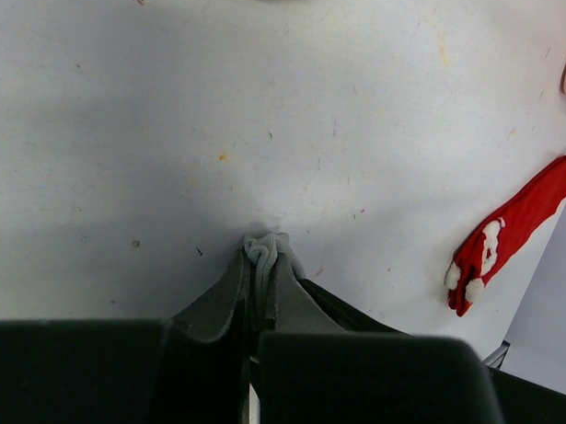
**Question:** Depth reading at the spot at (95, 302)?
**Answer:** approx. 4.8 inches

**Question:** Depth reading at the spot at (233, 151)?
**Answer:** approx. 5.3 inches

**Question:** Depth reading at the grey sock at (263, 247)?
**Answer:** approx. 5.7 inches

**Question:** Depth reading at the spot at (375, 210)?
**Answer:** approx. 8.2 inches

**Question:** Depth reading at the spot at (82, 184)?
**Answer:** approx. 4.2 inches

